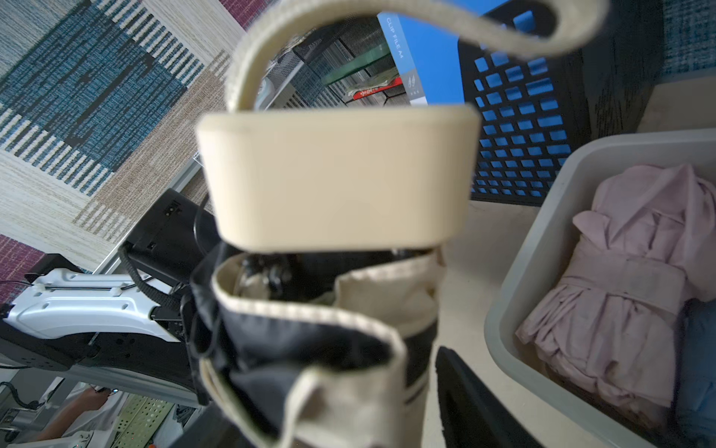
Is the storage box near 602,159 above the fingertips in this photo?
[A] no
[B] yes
B
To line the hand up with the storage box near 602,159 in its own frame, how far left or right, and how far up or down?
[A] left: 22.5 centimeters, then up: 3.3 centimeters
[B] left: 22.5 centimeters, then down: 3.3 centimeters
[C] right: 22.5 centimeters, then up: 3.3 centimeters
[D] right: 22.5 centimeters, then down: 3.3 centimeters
C
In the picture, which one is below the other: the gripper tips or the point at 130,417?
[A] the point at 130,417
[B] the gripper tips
A
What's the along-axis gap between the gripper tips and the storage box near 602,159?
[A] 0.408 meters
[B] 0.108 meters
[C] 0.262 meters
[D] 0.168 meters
D
